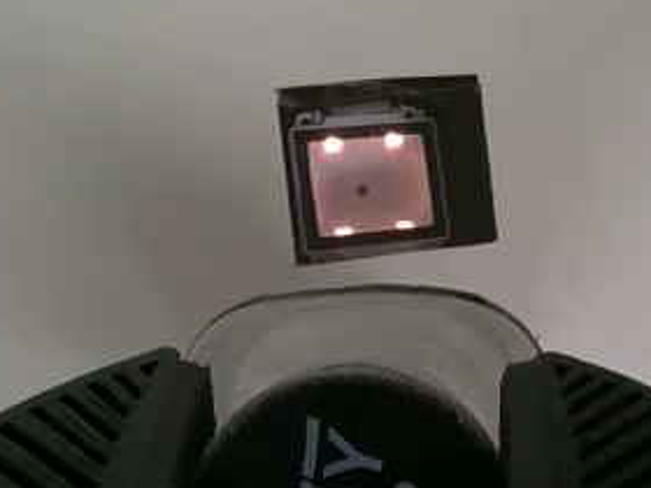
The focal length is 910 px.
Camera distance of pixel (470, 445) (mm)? about 105 mm
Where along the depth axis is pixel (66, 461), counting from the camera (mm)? about 101 mm
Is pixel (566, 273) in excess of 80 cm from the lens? nope
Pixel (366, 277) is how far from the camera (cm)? about 31.4 cm
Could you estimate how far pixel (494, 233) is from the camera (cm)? about 31.8 cm
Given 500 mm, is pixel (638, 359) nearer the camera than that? yep
